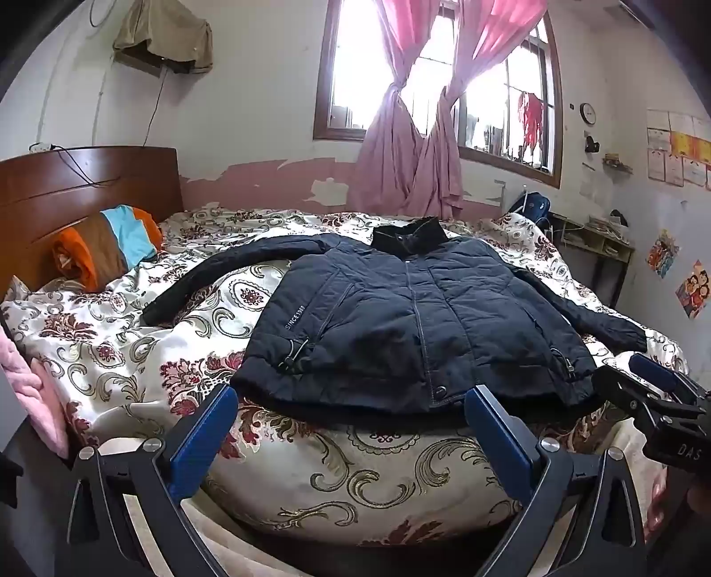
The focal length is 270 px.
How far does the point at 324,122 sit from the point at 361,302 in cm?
142.2

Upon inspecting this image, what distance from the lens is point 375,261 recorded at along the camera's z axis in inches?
27.06

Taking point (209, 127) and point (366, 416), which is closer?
point (366, 416)

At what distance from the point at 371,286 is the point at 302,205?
1211 millimetres

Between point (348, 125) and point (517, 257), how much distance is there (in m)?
1.210

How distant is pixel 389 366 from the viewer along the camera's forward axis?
0.989 feet

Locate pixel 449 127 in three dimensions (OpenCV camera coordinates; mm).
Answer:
(593, -1088, 1312)

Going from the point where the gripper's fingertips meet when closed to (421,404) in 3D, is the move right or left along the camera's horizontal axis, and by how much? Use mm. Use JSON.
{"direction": "right", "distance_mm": 73}

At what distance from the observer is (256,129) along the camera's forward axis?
1.322 m

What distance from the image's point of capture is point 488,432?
8.6cm

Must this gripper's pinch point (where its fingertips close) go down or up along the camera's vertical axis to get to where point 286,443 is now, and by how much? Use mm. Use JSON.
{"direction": "down", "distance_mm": 102}

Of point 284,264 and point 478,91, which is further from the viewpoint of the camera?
point 478,91

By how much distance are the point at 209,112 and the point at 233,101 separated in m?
0.179

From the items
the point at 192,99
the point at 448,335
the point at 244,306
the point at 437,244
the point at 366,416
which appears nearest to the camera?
the point at 366,416

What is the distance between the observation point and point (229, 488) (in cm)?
21.2

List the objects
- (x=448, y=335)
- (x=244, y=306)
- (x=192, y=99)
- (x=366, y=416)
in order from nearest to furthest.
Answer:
(x=366, y=416)
(x=448, y=335)
(x=244, y=306)
(x=192, y=99)

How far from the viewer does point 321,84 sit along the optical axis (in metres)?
1.212

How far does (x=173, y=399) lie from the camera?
24.0 cm

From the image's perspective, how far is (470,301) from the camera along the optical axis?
0.418 m

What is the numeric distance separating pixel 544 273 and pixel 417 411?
1.118m

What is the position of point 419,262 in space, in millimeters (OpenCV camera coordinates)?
(179, -119, 704)

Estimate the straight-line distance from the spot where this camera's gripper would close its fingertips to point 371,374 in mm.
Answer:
170

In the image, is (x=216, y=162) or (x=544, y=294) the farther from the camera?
(x=216, y=162)

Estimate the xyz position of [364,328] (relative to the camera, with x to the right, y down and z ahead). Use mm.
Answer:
(16, 26, 342)

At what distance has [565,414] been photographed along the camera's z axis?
10.39 inches

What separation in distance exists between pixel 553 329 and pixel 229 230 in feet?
4.265

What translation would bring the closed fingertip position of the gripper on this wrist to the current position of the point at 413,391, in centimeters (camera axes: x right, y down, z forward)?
(6.7, 5.5, 15.0)
